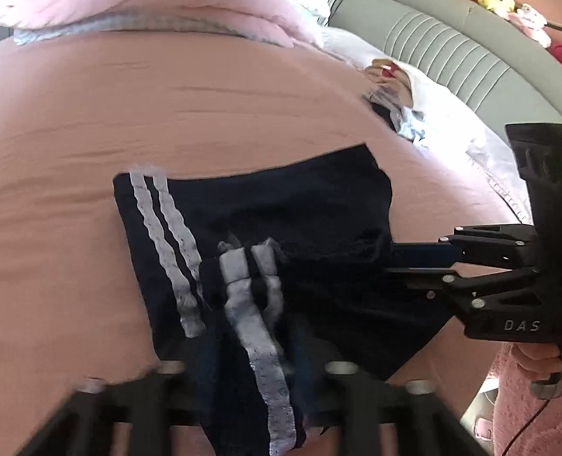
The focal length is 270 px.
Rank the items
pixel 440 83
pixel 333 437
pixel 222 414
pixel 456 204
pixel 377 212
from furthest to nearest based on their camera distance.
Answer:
pixel 440 83 > pixel 456 204 > pixel 377 212 > pixel 333 437 > pixel 222 414

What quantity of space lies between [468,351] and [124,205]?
28.1 centimetres

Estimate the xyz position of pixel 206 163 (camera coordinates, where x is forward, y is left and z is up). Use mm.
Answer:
(206, 59, 52)

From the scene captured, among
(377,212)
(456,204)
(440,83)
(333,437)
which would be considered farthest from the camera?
(440,83)

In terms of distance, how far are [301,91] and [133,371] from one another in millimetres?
416

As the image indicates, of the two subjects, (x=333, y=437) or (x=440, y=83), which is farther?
(x=440, y=83)

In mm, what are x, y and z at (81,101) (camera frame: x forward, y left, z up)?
(220, 220, 151)

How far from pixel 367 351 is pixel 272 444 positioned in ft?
0.25

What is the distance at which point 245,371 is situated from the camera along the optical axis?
0.292ft

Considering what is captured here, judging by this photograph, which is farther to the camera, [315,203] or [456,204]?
[456,204]

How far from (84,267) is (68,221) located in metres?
0.04

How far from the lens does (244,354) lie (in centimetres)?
9.1

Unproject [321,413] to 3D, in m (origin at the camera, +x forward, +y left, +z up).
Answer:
(0.061, -0.012, -0.050)

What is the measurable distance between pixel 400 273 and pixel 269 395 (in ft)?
0.33

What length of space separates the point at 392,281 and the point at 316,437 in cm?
9.7

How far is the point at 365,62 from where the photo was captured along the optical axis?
711 millimetres

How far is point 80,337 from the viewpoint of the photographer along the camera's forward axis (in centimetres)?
9.8

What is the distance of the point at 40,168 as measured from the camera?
0.488 ft

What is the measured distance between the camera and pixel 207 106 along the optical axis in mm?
269

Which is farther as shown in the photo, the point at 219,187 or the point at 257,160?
the point at 257,160

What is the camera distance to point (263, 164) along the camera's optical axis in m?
0.23

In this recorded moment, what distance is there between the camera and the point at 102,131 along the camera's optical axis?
0.20 m

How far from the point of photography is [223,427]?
0.08 meters
